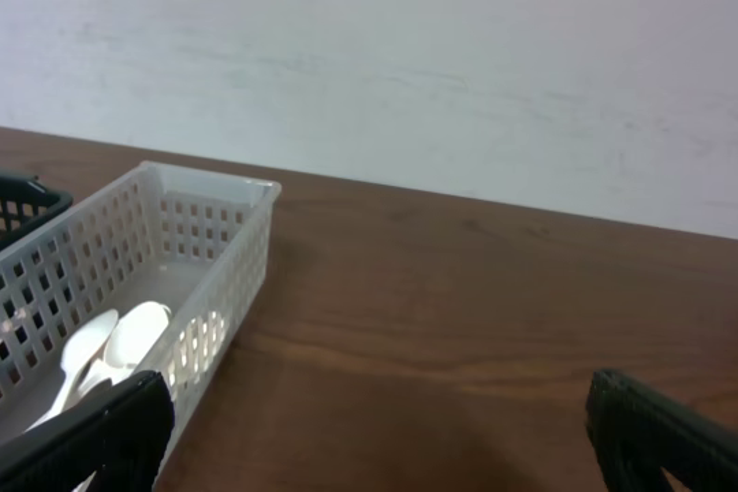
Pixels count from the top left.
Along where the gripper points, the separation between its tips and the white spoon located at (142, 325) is 17.8 centimeters.
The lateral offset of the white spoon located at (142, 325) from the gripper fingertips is 15.7 centimeters to the left.
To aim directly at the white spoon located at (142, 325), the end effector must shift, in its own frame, down.
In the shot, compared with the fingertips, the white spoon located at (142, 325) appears higher.
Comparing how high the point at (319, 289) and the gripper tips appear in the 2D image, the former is higher.
